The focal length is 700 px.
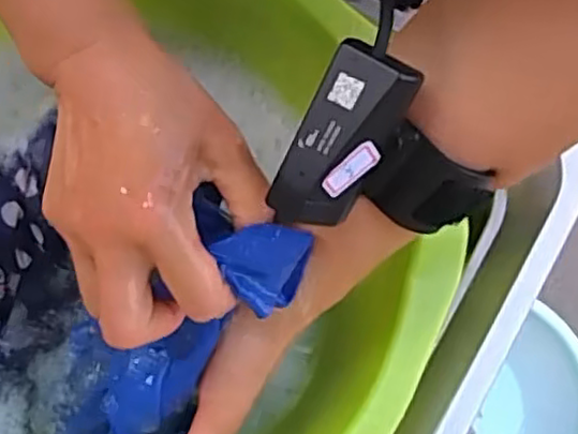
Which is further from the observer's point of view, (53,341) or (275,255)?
(53,341)

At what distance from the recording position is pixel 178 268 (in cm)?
30.2

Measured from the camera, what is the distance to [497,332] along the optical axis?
0.408 m

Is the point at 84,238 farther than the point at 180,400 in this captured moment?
No

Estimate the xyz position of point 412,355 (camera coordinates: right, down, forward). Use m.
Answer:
(0.061, 0.073, 0.391)

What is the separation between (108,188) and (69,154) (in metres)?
0.030

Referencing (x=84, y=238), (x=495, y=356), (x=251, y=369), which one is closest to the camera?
(x=84, y=238)

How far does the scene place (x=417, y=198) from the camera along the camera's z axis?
309 millimetres

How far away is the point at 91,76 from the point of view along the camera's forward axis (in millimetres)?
301

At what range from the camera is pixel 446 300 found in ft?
1.314

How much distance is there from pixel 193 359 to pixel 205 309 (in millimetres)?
62

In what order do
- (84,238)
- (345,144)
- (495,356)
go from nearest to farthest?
(345,144) → (84,238) → (495,356)

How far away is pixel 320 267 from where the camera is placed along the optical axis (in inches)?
13.38

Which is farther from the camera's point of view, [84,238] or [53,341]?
[53,341]

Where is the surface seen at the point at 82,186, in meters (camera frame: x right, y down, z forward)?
(-0.093, -0.013, 0.304)

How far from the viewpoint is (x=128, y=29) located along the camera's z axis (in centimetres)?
30.1

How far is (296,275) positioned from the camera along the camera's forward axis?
1.112 feet

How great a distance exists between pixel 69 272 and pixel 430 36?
0.284 meters

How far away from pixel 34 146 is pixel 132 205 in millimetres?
205

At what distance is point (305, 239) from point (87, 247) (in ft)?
0.323

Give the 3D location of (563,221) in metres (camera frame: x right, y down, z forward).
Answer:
(0.146, 0.003, 0.430)

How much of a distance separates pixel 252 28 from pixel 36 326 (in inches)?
9.57

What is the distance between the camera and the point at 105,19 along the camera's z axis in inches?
11.71
